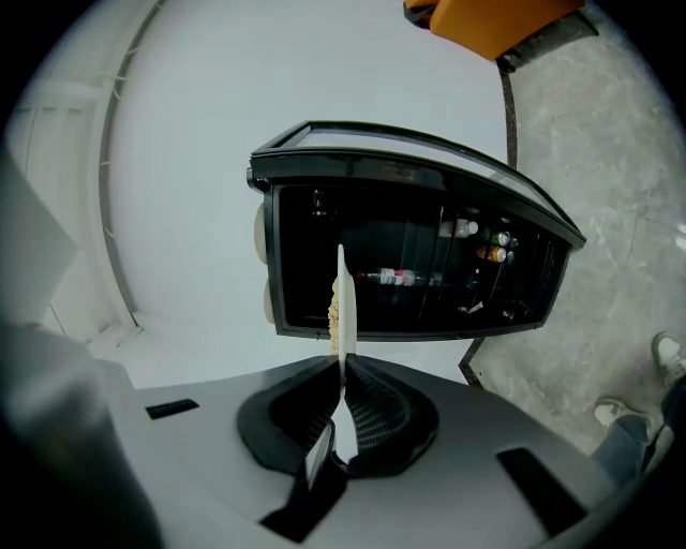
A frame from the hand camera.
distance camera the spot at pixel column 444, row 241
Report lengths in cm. 59.6 cm
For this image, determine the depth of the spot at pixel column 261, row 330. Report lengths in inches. 32.0 in
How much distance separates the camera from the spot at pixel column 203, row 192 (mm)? 557 mm
